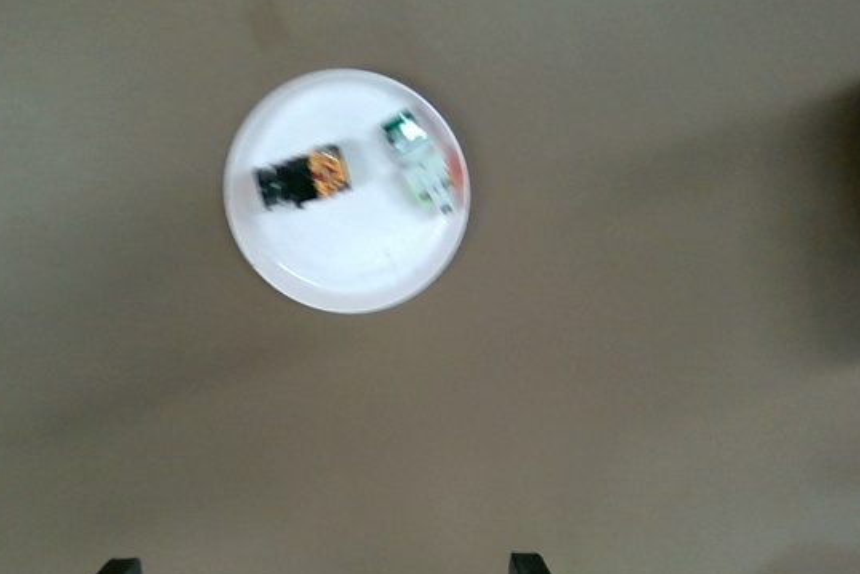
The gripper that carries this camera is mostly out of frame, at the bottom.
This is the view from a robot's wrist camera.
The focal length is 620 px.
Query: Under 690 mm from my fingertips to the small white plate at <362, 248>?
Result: yes
